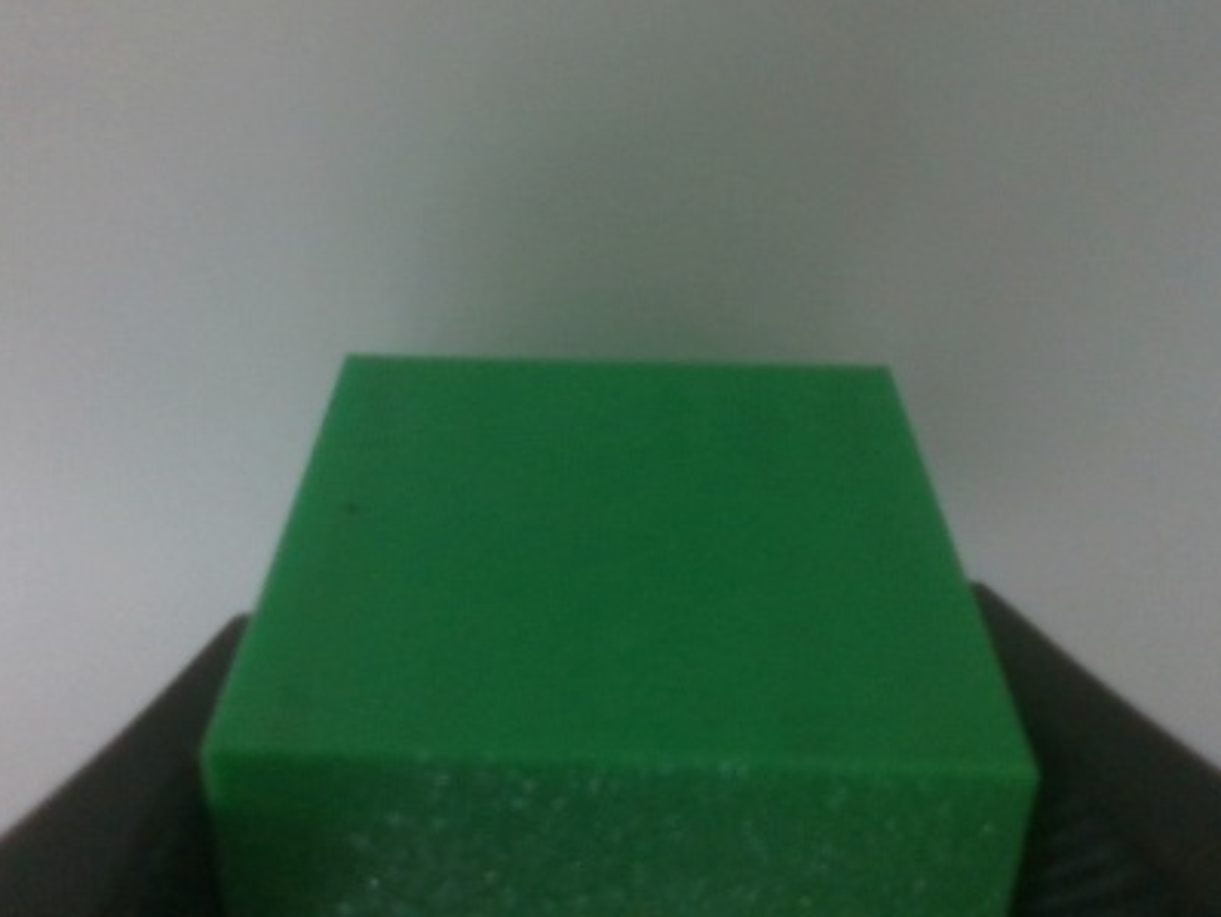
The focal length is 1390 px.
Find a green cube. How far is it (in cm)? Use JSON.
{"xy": [615, 691], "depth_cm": 9.1}
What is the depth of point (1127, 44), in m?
0.14
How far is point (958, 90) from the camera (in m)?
0.14
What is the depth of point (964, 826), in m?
0.09
